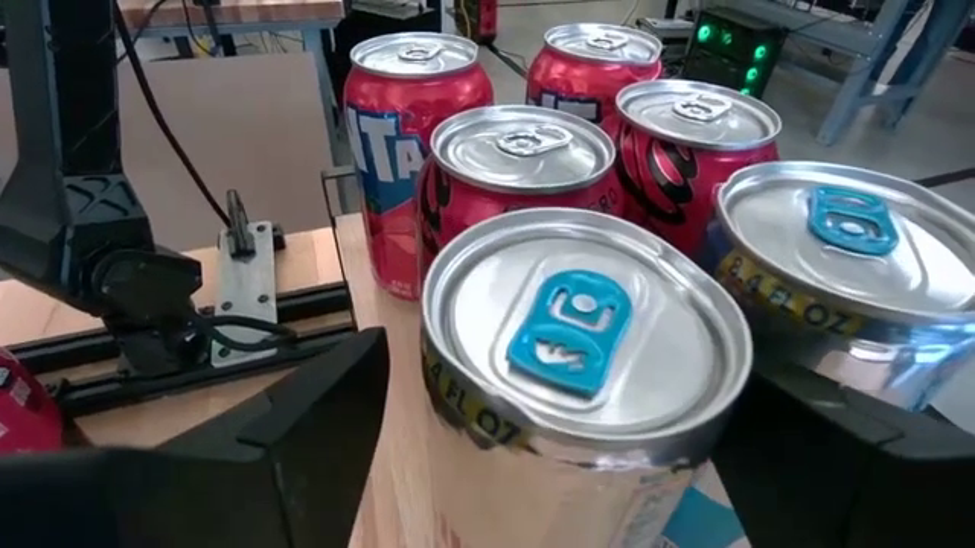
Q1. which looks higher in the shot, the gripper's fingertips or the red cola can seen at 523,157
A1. The red cola can seen at 523,157

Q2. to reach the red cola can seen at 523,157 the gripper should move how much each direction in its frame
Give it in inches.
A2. Left: 0.0 in; up: 1.5 in; forward: 1.6 in

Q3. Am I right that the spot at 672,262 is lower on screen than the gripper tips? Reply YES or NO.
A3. NO

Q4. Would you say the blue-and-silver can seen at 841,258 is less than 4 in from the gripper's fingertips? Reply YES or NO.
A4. YES

